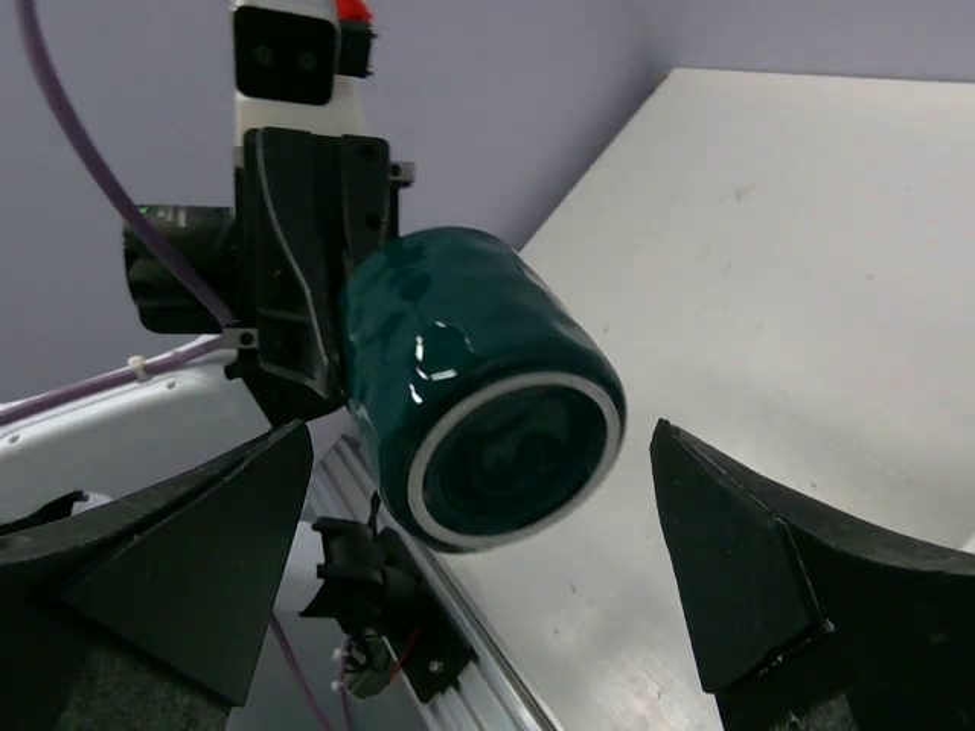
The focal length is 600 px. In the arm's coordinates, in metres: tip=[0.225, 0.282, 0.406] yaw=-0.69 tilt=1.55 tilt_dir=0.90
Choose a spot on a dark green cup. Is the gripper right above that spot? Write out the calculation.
Dark green cup: at (489, 404)
Spot straight below the gripper: (827, 687)
Error right in the picture: about -0.005 m
Error up in the picture: about 0.018 m
Picture right, in the arm's axes = (cos(yaw), sin(yaw)) = (cos(-0.69), sin(-0.69)) = (0.771, -0.637)
Picture up, in the arm's axes = (-sin(yaw), cos(yaw)) = (0.637, 0.771)
Move = error right * picture right + error up * picture up = -0.005 * (0.771, -0.637) + 0.018 * (0.637, 0.771) = (0.008, 0.017) m
Goal = tip + move = (0.225, 0.282) + (0.008, 0.017) = (0.233, 0.299) m
Length of the move = sqrt(0.008^2 + 0.017^2) = 0.019 m
Lined up (within 0.02 m)? 0.019 < 0.02, so yes
